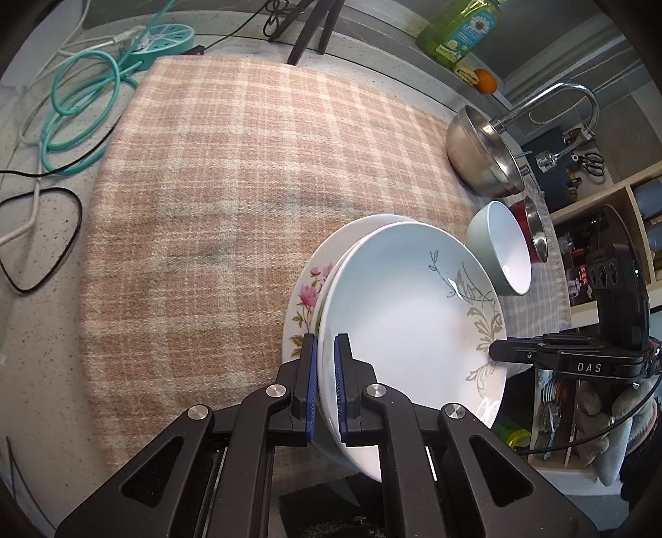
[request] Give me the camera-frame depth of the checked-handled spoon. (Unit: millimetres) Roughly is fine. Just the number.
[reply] not in view
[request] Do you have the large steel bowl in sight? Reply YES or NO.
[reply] YES
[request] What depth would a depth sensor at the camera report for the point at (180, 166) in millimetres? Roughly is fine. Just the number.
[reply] 156
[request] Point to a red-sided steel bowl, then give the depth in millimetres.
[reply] (533, 223), 324 mm
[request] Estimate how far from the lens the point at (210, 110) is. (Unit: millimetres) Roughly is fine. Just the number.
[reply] 177
